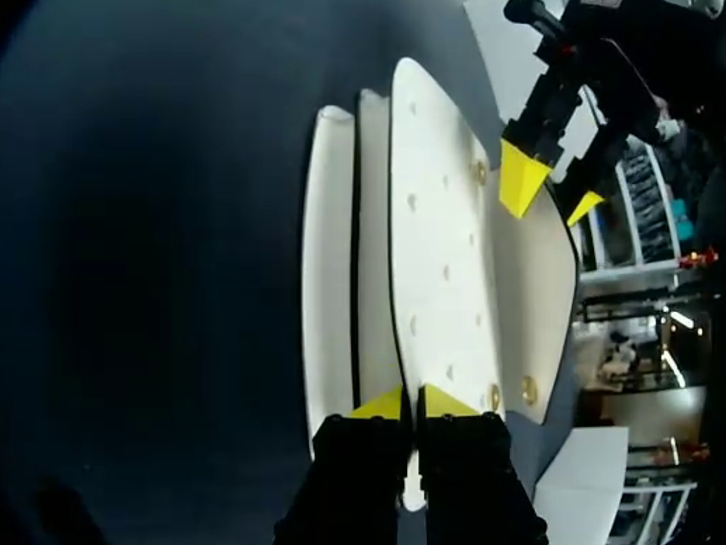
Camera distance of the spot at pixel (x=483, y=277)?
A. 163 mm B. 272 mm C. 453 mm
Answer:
A
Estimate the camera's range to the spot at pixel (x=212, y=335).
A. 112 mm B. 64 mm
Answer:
A
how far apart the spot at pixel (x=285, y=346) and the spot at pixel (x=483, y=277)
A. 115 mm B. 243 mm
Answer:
A
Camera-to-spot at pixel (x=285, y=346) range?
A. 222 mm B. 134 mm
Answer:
B
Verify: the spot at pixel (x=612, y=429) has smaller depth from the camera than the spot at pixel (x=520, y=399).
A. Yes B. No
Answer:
B
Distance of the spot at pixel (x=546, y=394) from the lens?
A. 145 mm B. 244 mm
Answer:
A
